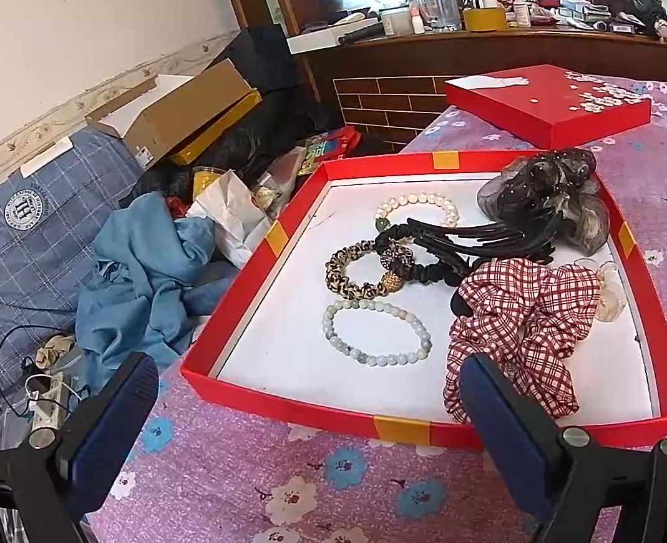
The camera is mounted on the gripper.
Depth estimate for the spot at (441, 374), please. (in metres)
0.195 metres
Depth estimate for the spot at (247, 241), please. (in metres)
0.834 metres
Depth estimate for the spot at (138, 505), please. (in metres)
0.160 metres
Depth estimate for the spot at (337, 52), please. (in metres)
1.047 metres
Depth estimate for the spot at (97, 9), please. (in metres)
0.973 metres
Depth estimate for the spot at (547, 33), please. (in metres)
0.620 metres
